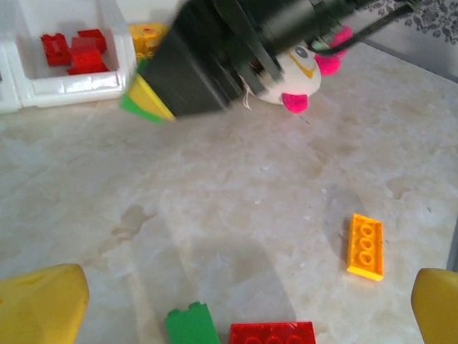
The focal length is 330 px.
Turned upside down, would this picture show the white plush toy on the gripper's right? no
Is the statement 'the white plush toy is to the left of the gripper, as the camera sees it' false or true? false
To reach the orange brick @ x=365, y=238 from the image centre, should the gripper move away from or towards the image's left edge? away from
